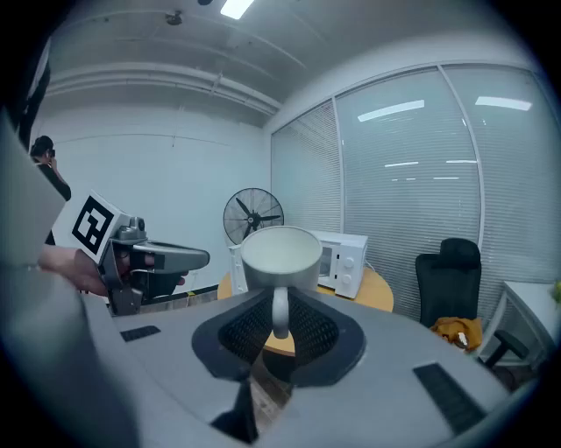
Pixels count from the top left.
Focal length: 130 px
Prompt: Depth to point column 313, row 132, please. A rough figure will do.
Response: 1.3 m

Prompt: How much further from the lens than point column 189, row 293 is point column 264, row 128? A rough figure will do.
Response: 0.4 m

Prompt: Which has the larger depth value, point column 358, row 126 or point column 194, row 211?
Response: point column 194, row 211

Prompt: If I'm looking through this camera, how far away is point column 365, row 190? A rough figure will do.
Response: 1.0 m

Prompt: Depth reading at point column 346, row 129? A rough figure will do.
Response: 1.0 m

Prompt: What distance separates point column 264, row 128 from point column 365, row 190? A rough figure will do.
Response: 2.0 m

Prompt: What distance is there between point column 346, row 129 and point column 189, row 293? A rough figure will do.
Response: 2.8 m

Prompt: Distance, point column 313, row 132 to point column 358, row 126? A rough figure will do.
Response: 0.5 m

